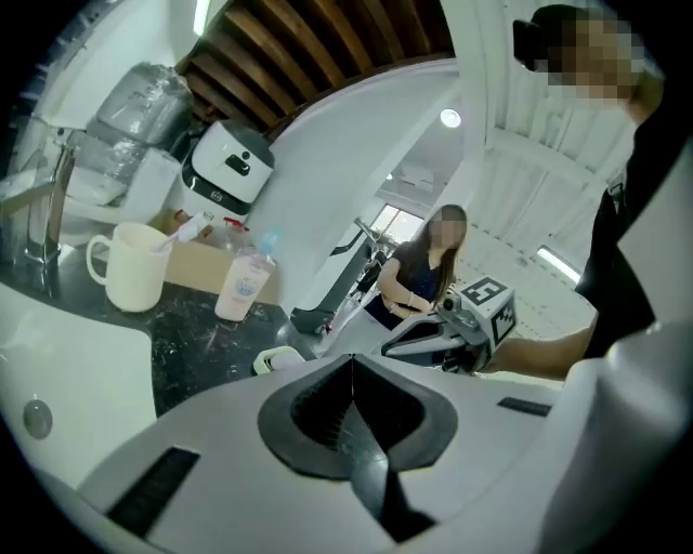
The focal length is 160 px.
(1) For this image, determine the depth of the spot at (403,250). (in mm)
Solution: 807
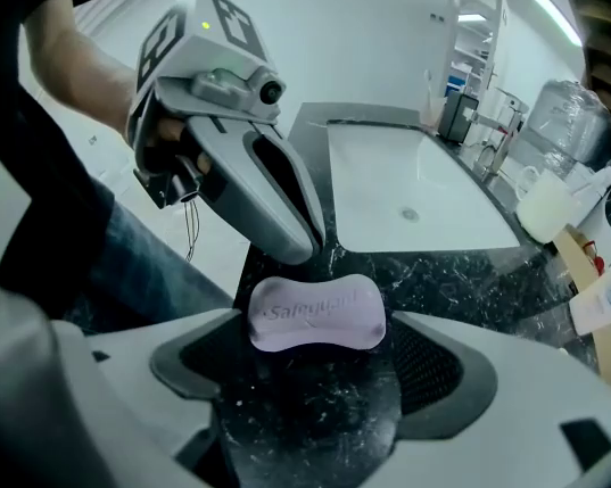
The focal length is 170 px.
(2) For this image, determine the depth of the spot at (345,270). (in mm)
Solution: 155
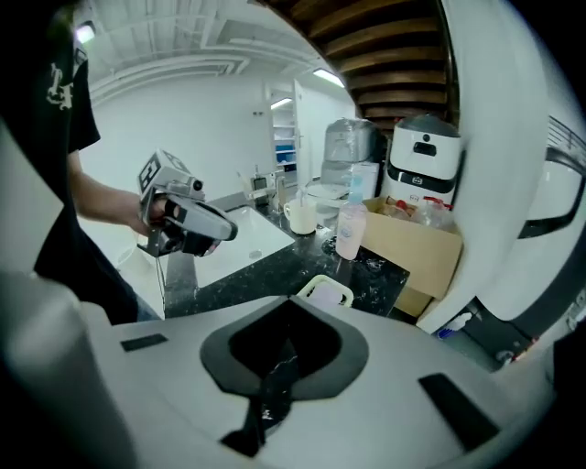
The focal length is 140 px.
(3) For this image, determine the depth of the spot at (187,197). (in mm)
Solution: 189
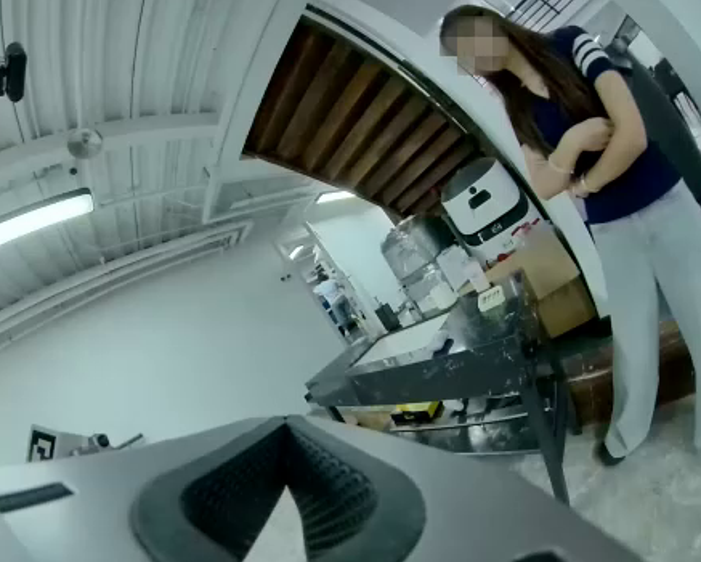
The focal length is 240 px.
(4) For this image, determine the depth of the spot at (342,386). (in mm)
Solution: 1002
